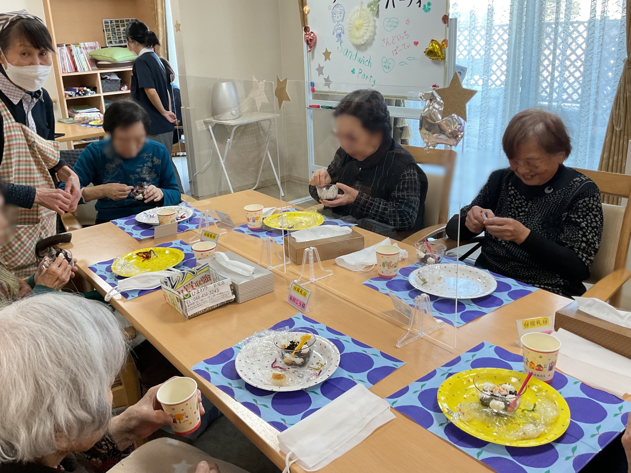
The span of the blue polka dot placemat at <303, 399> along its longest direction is 0.38 m.
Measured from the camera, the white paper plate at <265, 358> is 1.31 m away.
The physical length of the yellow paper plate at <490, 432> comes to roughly 0.23 m.
